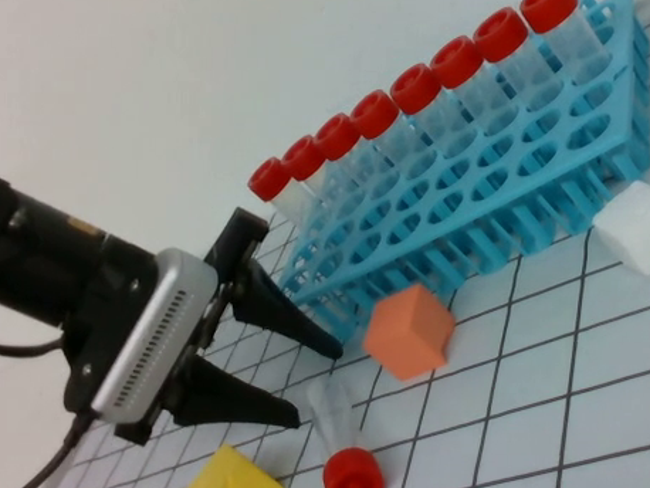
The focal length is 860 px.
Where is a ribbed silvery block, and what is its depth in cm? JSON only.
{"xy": [145, 338], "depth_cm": 40.1}
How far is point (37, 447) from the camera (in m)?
0.863
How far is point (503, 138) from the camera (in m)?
0.510
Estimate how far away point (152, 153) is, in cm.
82.0
